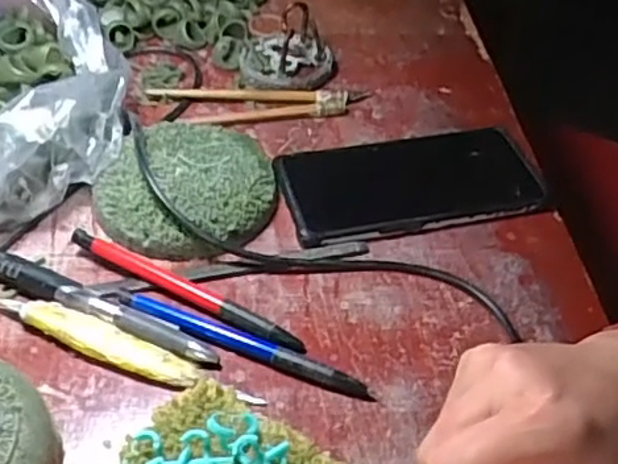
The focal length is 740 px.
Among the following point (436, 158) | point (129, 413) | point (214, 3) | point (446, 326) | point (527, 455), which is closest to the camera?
point (527, 455)

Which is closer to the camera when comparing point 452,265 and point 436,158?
point 452,265

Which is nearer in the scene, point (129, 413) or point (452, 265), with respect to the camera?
point (129, 413)

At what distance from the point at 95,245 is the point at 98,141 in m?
0.06

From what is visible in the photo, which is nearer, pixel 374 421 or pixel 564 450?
pixel 564 450

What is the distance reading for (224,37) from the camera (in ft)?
1.84

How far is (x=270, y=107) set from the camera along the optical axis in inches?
20.51

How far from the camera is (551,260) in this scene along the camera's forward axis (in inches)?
17.31

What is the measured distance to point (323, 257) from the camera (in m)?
0.42

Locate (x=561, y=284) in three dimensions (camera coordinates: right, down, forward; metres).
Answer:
(0.146, 0.030, 0.424)

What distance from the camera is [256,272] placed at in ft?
1.37

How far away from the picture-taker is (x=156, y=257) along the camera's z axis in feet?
1.37

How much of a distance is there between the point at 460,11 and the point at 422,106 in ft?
0.49

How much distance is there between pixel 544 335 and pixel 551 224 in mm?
89

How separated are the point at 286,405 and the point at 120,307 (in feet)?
0.33

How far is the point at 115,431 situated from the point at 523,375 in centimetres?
18.5

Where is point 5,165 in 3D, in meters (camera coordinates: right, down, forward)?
(-0.160, -0.035, 0.393)

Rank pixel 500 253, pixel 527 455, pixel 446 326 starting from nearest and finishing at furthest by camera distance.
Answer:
pixel 527 455, pixel 446 326, pixel 500 253

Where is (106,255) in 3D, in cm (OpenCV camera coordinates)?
(-11.2, 1.3, 41.2)

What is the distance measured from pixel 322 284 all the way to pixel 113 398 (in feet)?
0.42

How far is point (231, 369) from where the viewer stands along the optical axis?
0.37m

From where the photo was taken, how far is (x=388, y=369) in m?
0.38

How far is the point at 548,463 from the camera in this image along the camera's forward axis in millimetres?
266
